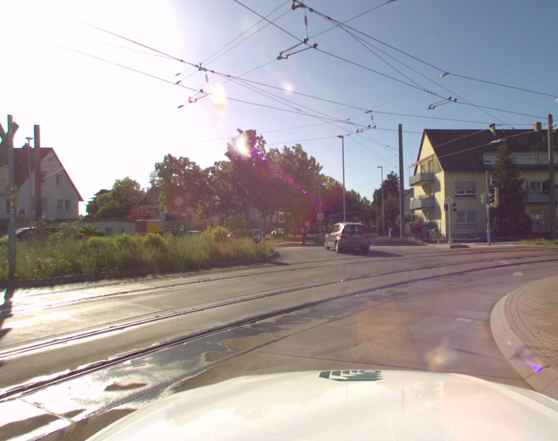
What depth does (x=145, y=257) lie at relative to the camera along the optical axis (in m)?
13.6

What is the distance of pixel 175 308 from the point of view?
25.2 feet

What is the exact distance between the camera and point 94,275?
12252 mm

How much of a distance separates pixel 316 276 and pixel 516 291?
5.44 m

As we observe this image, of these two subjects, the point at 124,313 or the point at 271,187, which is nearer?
the point at 124,313

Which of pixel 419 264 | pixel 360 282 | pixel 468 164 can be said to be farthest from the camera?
pixel 468 164

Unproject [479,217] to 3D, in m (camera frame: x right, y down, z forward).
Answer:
(19.36, -0.22, 33.56)

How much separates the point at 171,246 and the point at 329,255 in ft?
23.0

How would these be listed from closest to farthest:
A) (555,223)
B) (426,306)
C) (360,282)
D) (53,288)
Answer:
1. (426,306)
2. (360,282)
3. (53,288)
4. (555,223)

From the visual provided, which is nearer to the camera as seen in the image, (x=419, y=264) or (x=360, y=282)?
(x=360, y=282)

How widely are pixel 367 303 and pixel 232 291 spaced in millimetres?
3386

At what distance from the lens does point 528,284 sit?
728cm

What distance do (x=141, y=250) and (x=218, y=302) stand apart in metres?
7.97

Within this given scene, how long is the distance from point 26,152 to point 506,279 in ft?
163

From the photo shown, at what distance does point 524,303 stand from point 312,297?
403cm

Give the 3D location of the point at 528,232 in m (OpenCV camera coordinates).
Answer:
(21.22, 1.00, 28.94)

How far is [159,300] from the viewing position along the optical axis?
28.1ft

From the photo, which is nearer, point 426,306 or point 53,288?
point 426,306

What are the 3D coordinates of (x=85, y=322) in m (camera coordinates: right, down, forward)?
(-3.04, 1.66, 6.83)

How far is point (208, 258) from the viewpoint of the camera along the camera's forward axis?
15.0m

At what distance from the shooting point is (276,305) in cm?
725

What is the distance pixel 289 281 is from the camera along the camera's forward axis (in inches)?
411

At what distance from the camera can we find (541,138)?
36.6 m
